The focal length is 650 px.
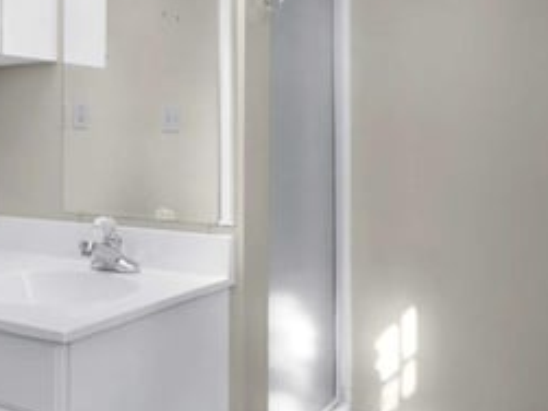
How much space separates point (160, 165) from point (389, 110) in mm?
1055

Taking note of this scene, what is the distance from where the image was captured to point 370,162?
8.46 feet

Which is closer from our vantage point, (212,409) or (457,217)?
(212,409)

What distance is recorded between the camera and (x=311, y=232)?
8.14 feet

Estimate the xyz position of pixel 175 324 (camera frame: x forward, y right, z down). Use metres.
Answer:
(1.52, -0.23, 0.27)

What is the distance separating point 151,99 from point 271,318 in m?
0.84

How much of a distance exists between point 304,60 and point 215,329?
116 cm

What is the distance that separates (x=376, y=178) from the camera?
2.57 metres

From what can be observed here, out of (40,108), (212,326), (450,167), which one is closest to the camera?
(212,326)

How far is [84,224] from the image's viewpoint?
6.45 ft

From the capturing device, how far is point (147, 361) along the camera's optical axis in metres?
1.44

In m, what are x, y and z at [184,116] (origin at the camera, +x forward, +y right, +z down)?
(1.81, -0.25, -0.25)

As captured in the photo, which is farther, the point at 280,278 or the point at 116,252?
the point at 280,278

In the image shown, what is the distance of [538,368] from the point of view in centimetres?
235

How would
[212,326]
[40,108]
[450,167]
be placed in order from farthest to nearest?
[450,167]
[40,108]
[212,326]

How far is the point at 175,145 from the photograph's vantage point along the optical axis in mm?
1828

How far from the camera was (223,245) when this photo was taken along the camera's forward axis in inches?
67.0

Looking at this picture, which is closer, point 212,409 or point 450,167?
point 212,409

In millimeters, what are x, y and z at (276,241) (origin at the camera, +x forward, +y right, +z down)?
(2223, 4, 116)

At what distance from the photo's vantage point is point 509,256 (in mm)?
2351

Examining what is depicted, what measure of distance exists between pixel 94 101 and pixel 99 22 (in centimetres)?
24

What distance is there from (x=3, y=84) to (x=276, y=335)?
1.24 metres

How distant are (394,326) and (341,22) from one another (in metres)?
1.21
